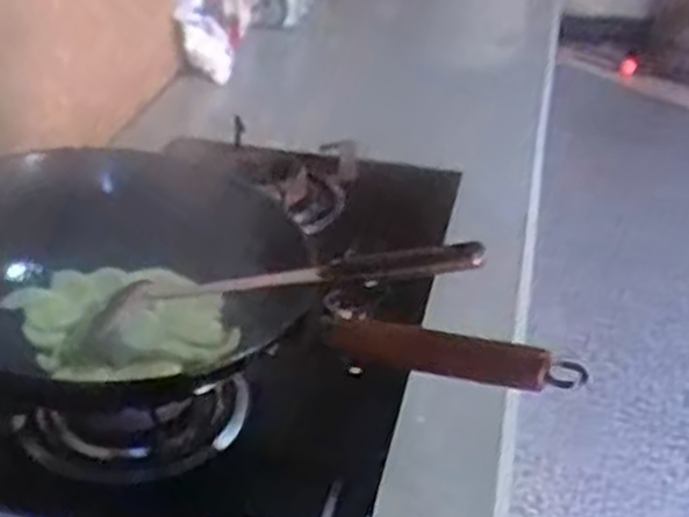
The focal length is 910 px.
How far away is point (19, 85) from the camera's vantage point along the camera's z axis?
1.087 metres

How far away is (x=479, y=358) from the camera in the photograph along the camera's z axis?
62.9cm

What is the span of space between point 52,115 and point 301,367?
2.219ft

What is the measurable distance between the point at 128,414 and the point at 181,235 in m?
0.176

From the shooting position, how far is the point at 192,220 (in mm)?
811

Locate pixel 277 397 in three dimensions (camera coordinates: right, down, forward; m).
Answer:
(-0.053, 0.108, 0.694)

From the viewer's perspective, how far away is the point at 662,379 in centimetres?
218.0

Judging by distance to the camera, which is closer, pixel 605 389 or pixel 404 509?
pixel 404 509

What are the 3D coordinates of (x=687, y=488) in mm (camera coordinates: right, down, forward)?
(679, 465, 1858)

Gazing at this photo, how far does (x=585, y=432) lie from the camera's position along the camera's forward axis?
1972 mm

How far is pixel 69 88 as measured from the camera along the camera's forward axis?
122.6 centimetres

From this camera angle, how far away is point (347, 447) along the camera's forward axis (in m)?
0.691

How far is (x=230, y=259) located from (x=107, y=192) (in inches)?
4.92

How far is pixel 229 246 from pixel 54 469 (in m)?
0.252

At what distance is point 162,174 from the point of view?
0.795 m

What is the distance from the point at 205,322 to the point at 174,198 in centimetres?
11.3

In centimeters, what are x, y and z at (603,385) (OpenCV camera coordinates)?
(57.8, 29.3, 210.9)

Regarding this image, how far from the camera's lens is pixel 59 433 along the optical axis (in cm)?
74.6

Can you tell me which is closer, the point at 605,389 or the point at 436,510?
the point at 436,510

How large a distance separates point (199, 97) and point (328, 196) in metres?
0.471
